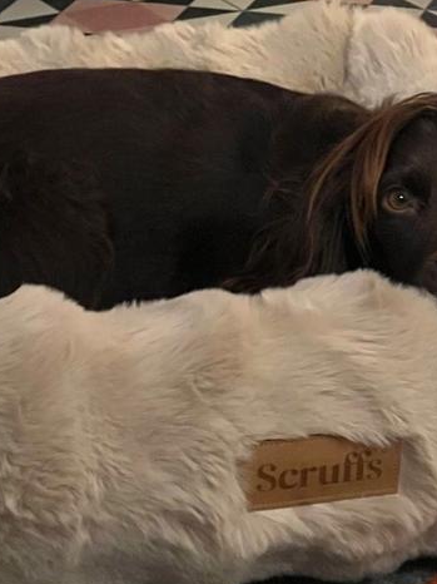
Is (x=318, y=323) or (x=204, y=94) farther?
(x=204, y=94)

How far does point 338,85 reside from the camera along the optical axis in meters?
2.33

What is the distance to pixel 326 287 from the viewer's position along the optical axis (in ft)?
5.29

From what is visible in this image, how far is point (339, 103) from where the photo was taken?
6.25 feet

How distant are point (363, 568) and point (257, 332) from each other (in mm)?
256

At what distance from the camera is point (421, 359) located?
1575 mm

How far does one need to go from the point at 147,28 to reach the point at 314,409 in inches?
68.9

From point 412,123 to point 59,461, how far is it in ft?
1.62

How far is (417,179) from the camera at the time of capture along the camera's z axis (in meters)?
1.68

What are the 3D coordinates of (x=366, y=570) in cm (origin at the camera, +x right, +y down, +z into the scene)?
(14, 26, 164)

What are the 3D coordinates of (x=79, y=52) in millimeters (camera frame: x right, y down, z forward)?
(-175, -302, 2257)

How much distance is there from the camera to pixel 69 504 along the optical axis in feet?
4.88

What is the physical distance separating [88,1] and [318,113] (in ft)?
5.02

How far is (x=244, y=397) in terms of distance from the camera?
60.1 inches

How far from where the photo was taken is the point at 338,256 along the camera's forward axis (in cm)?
174

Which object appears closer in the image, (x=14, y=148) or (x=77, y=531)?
(x=77, y=531)

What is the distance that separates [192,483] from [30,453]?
0.14 m

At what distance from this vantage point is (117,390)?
59.5 inches

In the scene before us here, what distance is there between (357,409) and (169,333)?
0.18 m

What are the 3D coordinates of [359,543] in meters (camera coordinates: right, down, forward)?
(0.13, 0.23, 1.60)

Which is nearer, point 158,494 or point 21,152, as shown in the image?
point 158,494
